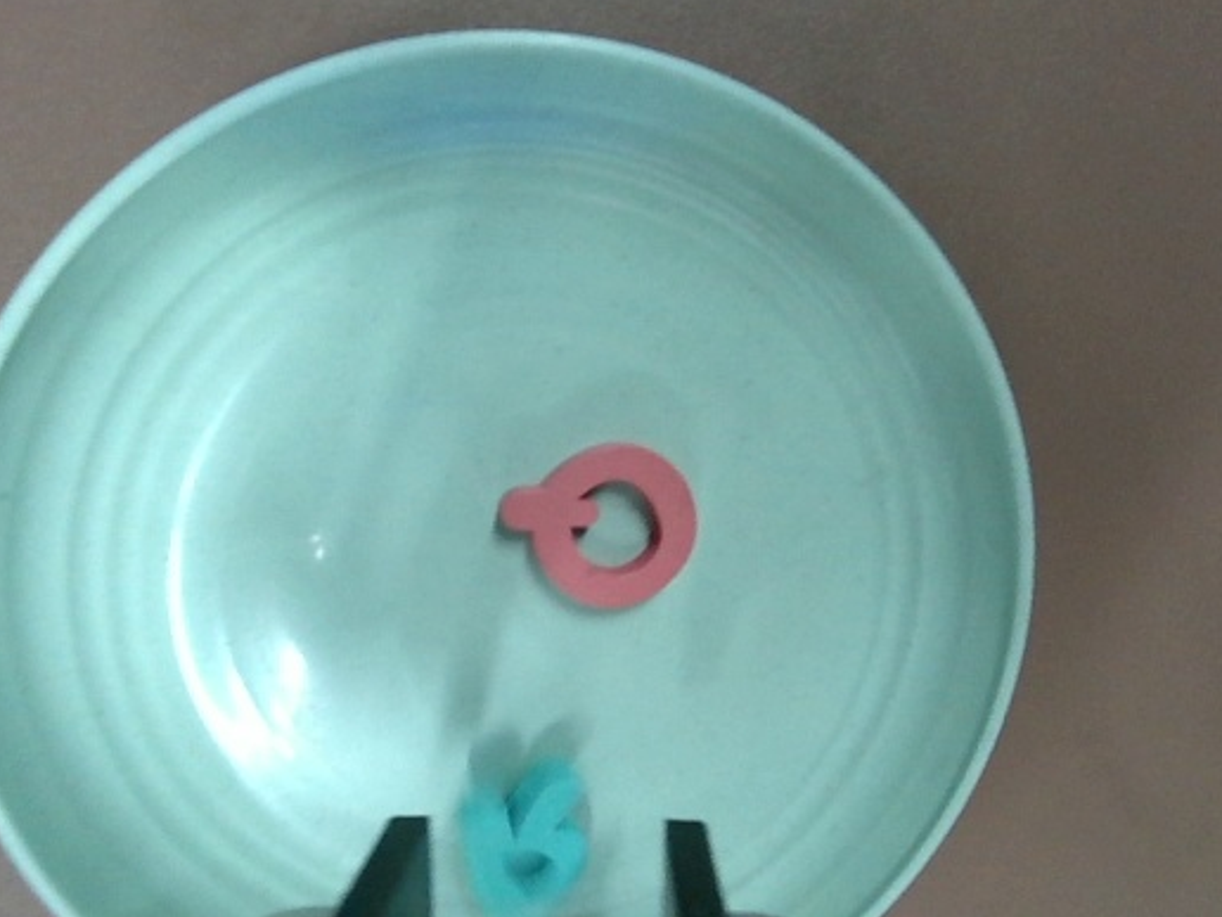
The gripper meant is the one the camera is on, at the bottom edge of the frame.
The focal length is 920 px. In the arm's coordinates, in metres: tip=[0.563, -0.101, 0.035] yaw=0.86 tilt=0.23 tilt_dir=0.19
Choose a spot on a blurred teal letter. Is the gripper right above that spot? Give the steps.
Blurred teal letter: pixel (519, 837)
Spot straight below the gripper: (528, 812)
Gap right in the image ≈ -0.002 m
Gap up in the image ≈ -0.005 m
Image right, in the arm's axes = (cos(yaw), sin(yaw)) = (cos(0.86), sin(0.86)) = (0.652, 0.758)
Image up, in the arm's axes = (-sin(yaw), cos(yaw)) = (-0.758, 0.652)
Move = gap right × image right + gap up × image up = -0.002 × (0.652, 0.758) + (-0.005) × (-0.758, 0.652) = (0.002, -0.005) m
New position = tip + move = (0.563, -0.101) + (0.002, -0.005) = (0.565, -0.106) m
Length of the move = √(0.002² + (-0.005)²) = 0.005 m
Lined up (within 0.02 m)? 0.005 < 0.02, so yes
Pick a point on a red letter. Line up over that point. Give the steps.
Red letter: pixel (612, 522)
Spot straight below the gripper: (528, 812)
Gap right in the image ≈ 0.021 m
Gap up in the image ≈ 0.060 m
Image right, in the arm's axes = (cos(yaw), sin(yaw)) = (cos(0.86), sin(0.86)) = (0.652, 0.758)
Image up, in the arm's axes = (-sin(yaw), cos(yaw)) = (-0.758, 0.652)
Move = gap right × image right + gap up × image up = 0.021 × (0.652, 0.758) + 0.060 × (-0.758, 0.652) = (-0.032, 0.055) m
New position = tip + move = (0.563, -0.101) + (-0.032, 0.055) = (0.531, -0.046) m
Length of the move = √((-0.032)² + 0.055²) = 0.064 m
Lined up already (within 0.02 m)? 0.064 ≥ 0.02, so no
